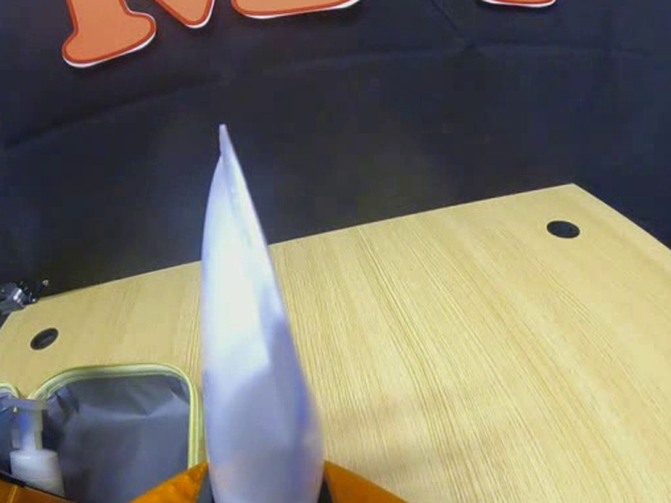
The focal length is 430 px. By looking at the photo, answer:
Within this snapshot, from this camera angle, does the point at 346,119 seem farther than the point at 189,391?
Yes

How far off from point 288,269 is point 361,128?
0.258 metres

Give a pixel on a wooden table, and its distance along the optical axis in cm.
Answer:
(530, 390), 39.1 cm

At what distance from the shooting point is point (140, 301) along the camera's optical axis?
619 millimetres

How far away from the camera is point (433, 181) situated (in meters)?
0.665

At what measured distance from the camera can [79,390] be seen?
39.8cm

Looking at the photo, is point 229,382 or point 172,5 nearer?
point 229,382

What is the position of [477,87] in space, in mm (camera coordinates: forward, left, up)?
(560, -216, 269)

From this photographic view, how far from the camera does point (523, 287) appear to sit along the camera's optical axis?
53.4cm

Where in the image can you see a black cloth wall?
[595,99]

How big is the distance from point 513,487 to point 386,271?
1.233ft

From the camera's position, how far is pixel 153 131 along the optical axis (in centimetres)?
49.6

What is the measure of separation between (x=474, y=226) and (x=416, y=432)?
41.2cm

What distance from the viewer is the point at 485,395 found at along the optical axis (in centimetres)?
39.6

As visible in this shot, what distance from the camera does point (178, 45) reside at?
0.426m

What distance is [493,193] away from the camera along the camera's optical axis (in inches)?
27.96

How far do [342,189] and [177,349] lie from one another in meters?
0.353

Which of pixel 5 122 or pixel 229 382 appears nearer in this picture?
pixel 229 382

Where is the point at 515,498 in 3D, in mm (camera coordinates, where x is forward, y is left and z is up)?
(287, -169, -231)
